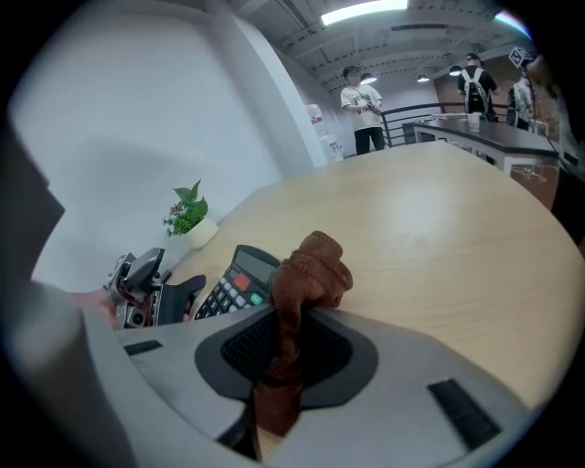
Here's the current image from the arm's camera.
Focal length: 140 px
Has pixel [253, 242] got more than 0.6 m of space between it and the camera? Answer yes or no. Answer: no
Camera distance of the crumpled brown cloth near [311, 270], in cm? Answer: 9.6 cm
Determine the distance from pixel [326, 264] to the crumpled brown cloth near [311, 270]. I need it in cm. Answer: 1.3 cm
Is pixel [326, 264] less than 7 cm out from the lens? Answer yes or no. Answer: no
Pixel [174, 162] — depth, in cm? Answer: 47.5 cm
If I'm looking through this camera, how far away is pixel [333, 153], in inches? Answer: 66.6 in
